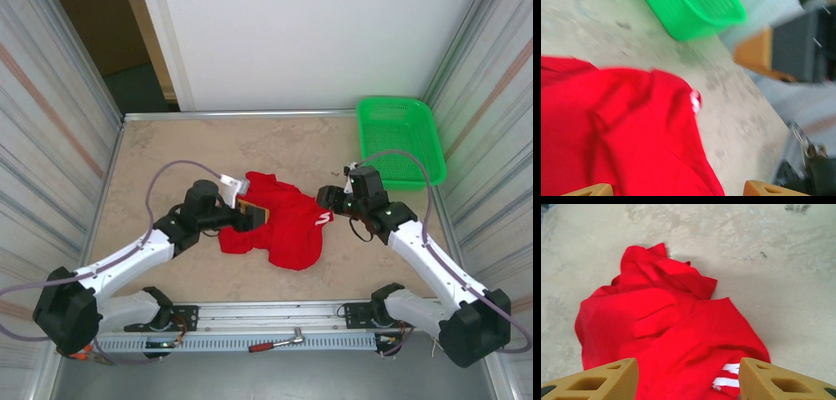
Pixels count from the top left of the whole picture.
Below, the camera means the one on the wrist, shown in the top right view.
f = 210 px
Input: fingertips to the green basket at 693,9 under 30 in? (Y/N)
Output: Y
